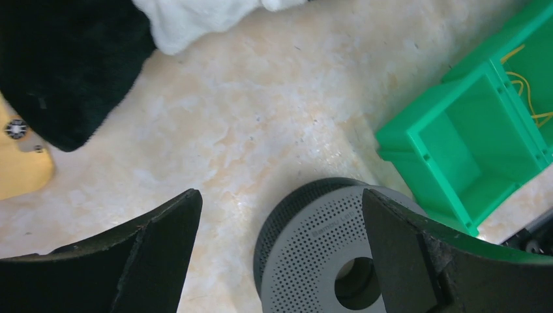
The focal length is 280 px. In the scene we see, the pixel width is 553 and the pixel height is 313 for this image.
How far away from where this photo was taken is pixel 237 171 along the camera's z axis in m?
0.314

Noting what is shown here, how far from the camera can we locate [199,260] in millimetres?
310

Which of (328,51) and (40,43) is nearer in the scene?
(40,43)

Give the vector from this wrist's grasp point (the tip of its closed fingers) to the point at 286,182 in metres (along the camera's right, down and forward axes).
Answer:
(0.006, 0.011, 0.178)

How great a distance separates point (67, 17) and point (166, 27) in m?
0.059

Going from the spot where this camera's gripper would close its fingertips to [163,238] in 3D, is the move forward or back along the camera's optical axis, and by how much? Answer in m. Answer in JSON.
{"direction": "back", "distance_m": 0.049}

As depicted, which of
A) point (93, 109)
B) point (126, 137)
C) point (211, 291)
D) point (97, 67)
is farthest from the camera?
point (211, 291)

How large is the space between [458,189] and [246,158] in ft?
0.939

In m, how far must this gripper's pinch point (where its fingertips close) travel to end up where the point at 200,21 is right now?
0.148

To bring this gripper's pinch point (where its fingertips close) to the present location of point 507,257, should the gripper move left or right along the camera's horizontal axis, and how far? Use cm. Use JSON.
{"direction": "right", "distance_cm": 4.9}

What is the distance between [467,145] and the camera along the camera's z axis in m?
0.372

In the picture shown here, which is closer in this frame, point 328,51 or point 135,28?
point 135,28

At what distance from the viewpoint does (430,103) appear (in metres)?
0.296

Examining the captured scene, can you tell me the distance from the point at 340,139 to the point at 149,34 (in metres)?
0.226

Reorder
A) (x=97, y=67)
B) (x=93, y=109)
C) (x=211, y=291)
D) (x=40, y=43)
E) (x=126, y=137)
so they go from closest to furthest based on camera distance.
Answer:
(x=40, y=43)
(x=97, y=67)
(x=93, y=109)
(x=126, y=137)
(x=211, y=291)

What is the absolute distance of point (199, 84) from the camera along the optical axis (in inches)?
11.85

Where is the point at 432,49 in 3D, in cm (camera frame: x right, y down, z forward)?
(19.6, -13.8, 36.1)

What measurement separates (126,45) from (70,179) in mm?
164

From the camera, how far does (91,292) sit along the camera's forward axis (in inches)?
2.48

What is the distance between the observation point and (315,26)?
0.326 metres

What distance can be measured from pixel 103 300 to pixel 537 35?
1.555 ft

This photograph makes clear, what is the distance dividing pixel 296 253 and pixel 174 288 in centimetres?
16.6

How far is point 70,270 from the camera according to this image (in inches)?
2.23

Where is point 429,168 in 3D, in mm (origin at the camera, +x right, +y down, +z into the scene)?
(146, 12, 276)

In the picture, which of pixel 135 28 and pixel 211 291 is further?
pixel 211 291

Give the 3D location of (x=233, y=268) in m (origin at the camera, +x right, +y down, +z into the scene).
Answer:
(-0.054, 0.127, 0.318)

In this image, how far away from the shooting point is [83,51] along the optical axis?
185 mm
